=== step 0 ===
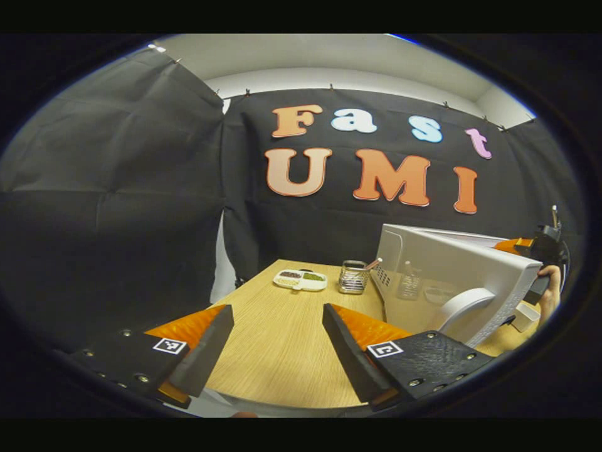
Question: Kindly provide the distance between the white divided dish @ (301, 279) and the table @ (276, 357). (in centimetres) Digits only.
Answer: 38.8

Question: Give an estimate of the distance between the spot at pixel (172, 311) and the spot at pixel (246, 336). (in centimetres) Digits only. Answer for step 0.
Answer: 69.2

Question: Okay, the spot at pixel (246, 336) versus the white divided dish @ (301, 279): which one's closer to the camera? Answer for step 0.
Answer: spot at pixel (246, 336)

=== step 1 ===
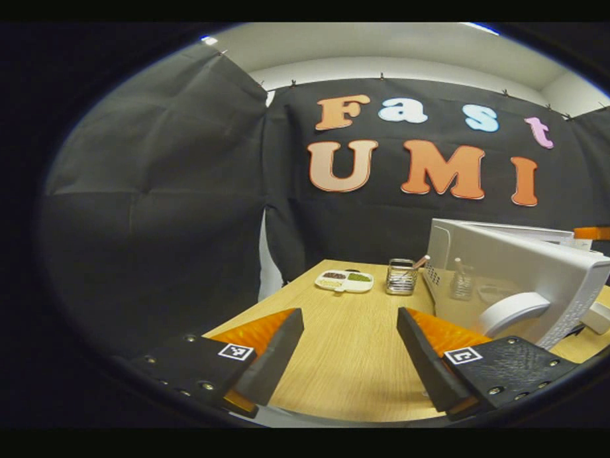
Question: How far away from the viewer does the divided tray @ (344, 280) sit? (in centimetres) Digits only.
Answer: 61.6

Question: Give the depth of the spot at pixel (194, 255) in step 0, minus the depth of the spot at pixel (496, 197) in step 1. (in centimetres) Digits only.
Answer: 27.1

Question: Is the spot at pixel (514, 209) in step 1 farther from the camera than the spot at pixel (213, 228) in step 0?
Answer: no

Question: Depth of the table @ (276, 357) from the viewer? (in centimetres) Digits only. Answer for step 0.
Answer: 25.8

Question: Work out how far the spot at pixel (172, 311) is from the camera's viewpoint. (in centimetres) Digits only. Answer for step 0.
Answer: 72.4

